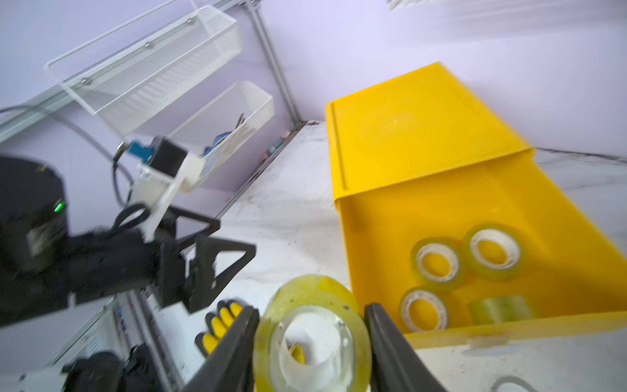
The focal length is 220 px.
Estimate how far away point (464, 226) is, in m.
0.24
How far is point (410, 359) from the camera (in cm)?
6.5
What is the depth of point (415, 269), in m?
0.22
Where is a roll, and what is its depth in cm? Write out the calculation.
Location: (312, 294)
Edges: (255, 333), (367, 333)
Span in the image = 367 - 255 = 112 px
Physical span ≈ 3.9 cm
Distance from the camera = focal length × physical span / span in the image = 220 × 3.9 / 112 = 7.7 cm
